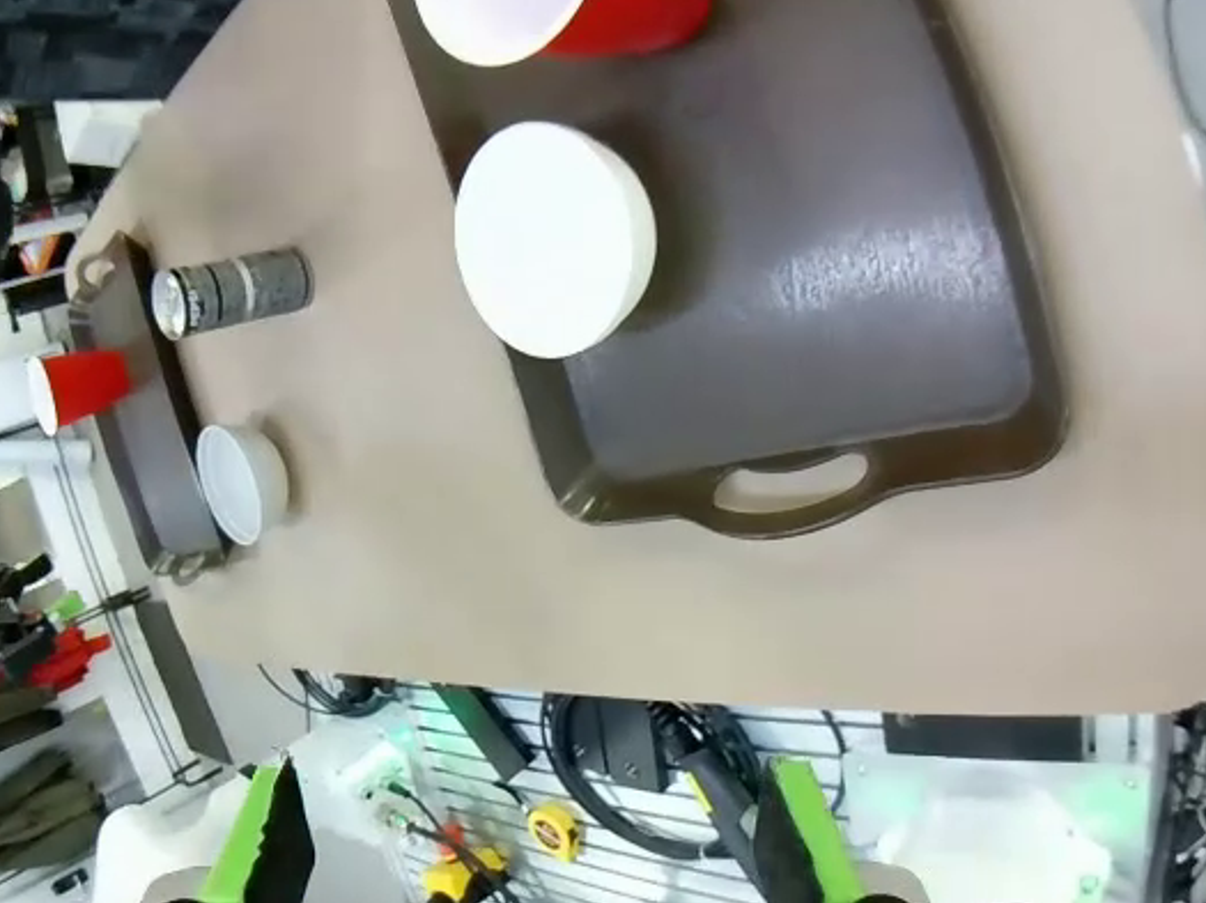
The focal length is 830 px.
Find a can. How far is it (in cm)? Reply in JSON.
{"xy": [263, 283], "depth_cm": 57.4}
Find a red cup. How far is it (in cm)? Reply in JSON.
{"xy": [79, 384], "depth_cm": 85.6}
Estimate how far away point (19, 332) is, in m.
3.800
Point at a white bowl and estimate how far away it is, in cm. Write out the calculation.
Location: (242, 467)
Opposite edges: (230, 429), (260, 535)
Size in pixels = sqrt((260 - 230)^2 + (535 - 429)^2) = 110 px
Actual size: about 9.7 cm
Depth = focal length * actual size / size in pixels = 830 * 9.7 / 110 = 73.2 cm
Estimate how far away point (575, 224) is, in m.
0.356
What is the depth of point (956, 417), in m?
0.322
